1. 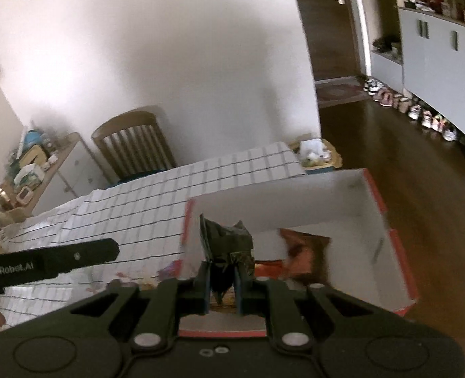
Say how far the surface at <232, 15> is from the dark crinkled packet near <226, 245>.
1.099 m.
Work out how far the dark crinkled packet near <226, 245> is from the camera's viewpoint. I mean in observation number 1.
0.122 m.
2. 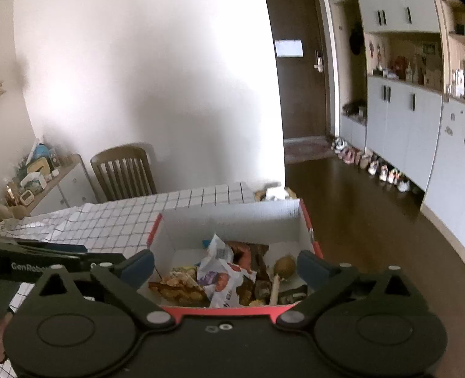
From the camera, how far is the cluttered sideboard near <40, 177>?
0.868 m.
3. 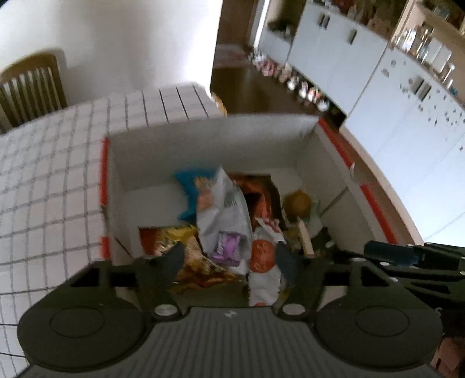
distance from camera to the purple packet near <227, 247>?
0.203 m.
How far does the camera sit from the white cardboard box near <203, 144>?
0.259 m.
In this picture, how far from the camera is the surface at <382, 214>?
0.205 m.
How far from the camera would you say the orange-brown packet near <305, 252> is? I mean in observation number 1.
0.328 m.
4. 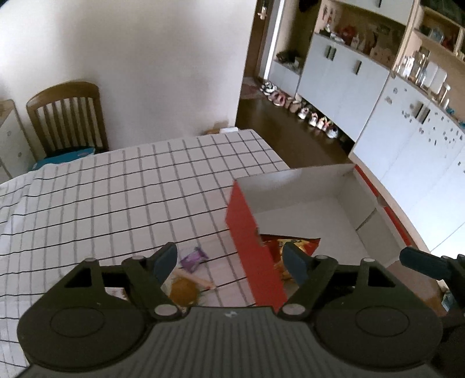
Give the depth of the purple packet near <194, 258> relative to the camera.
0.336 m.
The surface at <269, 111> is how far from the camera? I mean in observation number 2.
1.209 m.
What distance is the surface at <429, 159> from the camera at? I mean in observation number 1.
1.356 m.
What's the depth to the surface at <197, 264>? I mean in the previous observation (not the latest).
0.183 m.
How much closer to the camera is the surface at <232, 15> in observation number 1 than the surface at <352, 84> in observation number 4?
0.643 m.
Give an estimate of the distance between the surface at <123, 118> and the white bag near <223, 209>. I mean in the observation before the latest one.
0.286 m.
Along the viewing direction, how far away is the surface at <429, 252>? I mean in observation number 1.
0.942 m.
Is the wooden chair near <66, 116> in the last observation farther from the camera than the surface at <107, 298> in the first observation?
Yes.
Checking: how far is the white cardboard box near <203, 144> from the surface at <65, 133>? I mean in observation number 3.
0.298 m.
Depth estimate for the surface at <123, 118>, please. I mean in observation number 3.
0.359 m.
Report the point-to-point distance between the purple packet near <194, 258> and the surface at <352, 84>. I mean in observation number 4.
1.983 m.
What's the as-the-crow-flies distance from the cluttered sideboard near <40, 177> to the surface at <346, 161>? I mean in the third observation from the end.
2.635 m.
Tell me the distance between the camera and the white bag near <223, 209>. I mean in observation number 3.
0.224 m.
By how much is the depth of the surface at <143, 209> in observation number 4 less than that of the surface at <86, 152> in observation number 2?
0.822 m.
